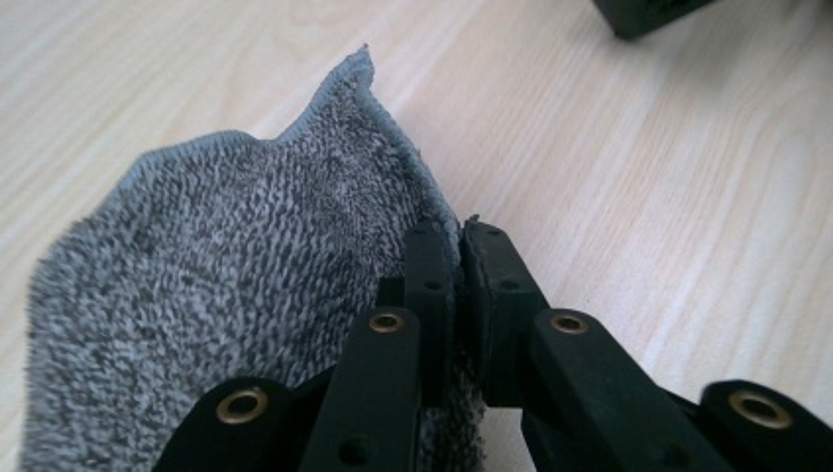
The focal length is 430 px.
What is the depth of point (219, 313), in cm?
11.5
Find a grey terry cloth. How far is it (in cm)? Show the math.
Pixel: (203, 288)
Edges: (29, 378), (418, 157)
Apparent size = √((418 − 29)² + (378 − 157)²) = 447 px
Actual size ≈ 12.4 cm
Distance = focal length × actual size / apparent size = 430 × 12.4 / 447 = 11.9 cm
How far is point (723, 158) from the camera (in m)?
0.146
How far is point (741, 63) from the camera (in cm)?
16.2
